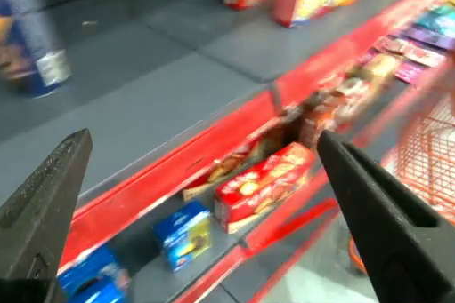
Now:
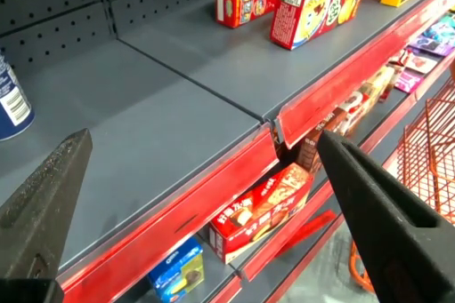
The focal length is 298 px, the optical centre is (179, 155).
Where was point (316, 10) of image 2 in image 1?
out of view
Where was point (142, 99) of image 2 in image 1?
[157, 68]
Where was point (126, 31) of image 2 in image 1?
[142, 12]
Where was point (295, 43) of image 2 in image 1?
[293, 21]
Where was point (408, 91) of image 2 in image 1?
[408, 81]
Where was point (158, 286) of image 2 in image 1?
[165, 245]
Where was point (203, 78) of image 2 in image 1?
[211, 51]
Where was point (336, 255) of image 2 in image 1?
[336, 241]
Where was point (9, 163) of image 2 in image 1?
[44, 115]
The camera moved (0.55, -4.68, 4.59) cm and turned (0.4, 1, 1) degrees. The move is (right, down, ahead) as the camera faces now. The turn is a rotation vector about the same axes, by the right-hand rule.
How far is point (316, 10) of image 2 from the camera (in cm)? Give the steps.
In image 1: out of view, so can't triangulate
Depth by eye: about 35.9 cm
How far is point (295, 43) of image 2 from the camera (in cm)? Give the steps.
In image 1: (293, 21)
Lens distortion: small
With the camera's turn undone = (293, 21) rotated by (-0.4, -1, -1) degrees = (284, 22)
Disparity in y = 22 - 43 = -21 px
Pixels from centre = 22 - 155 = -133 px
Depth = (focal length * move down - pixels from centre * move ahead) / disparity = (298 * (-4.68) - (-133) * 4.59) / (-21) = (-1394.64 - (-610.47)) / (-21) = -784.17 / (-21) = 37.3 cm
